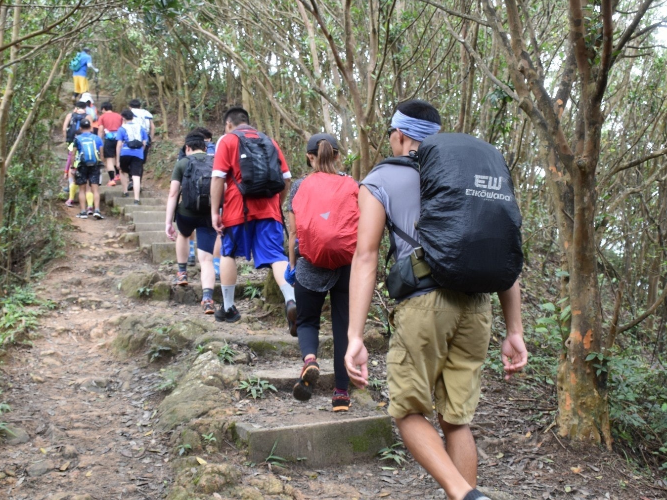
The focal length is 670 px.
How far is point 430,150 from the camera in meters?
2.90

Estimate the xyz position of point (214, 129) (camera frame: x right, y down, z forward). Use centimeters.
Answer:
(-313, -317, 1752)

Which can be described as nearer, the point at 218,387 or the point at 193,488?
the point at 193,488

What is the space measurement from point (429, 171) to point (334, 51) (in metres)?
3.06

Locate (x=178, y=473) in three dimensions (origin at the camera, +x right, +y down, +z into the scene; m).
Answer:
(-0.91, 1.31, 3.88)

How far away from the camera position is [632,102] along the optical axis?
944cm

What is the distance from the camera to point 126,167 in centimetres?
1184

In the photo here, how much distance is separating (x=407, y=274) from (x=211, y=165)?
175 inches

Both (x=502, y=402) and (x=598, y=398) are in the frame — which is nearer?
(x=598, y=398)

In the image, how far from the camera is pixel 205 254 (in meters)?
6.89

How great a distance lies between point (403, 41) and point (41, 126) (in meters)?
5.76

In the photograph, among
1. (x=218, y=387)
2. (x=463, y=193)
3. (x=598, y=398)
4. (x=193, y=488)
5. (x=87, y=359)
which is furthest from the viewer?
(x=87, y=359)

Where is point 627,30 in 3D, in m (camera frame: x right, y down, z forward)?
(1.62, -1.21, 3.78)

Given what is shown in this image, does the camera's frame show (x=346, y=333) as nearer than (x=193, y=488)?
No

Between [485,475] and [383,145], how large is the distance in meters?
5.00

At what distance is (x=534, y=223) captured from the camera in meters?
9.26

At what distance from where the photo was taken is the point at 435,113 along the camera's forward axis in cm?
322

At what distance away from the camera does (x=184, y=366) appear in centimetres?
553

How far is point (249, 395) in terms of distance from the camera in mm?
4877

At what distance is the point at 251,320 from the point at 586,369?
135 inches

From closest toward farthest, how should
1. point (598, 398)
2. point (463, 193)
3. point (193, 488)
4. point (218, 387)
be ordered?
1. point (463, 193)
2. point (193, 488)
3. point (598, 398)
4. point (218, 387)

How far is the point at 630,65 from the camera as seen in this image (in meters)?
9.63

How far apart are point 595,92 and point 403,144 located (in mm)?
1413
